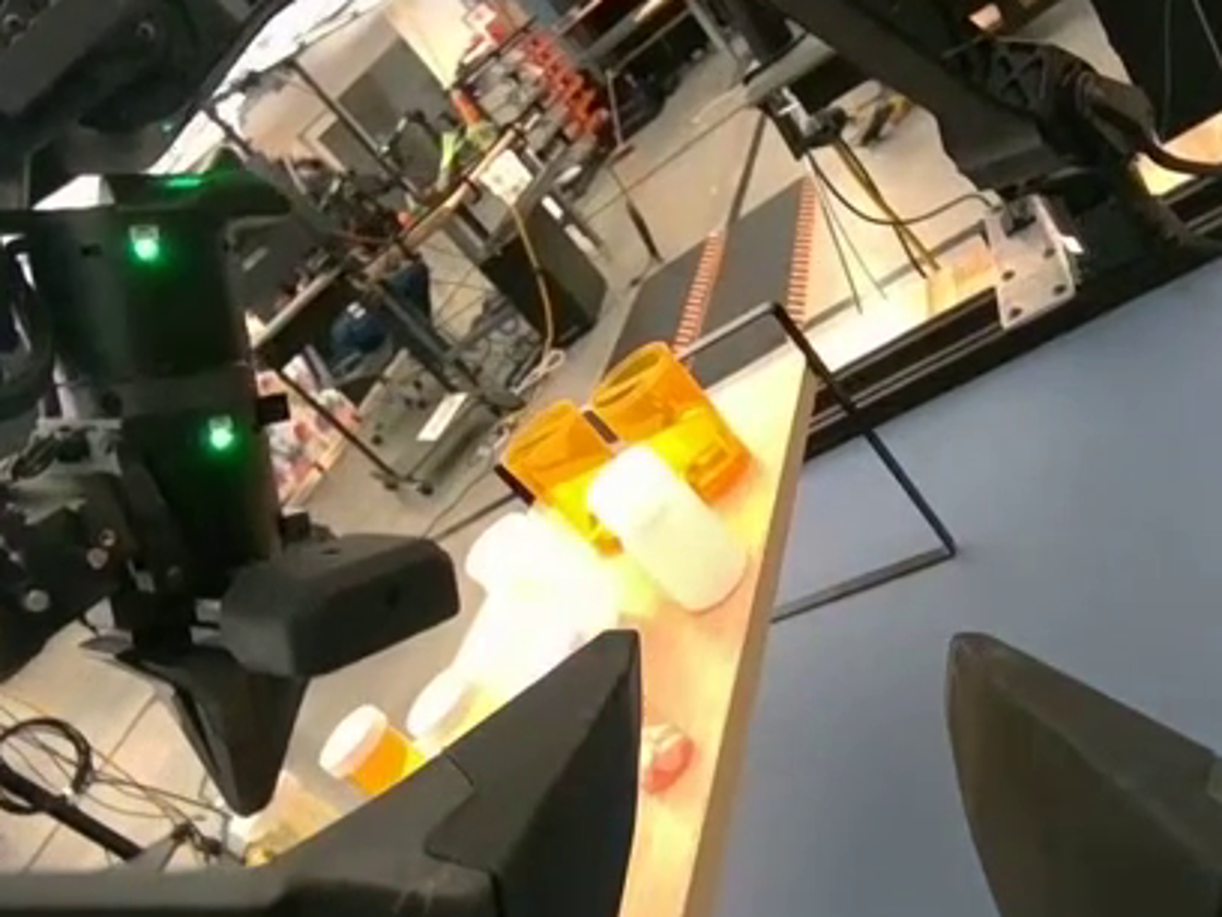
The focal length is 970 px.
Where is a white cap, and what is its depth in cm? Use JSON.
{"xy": [357, 735], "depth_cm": 34.1}
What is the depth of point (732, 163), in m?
4.29
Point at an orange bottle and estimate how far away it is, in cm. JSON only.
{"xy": [657, 415], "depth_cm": 42.2}
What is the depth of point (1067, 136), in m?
0.53
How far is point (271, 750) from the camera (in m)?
0.33
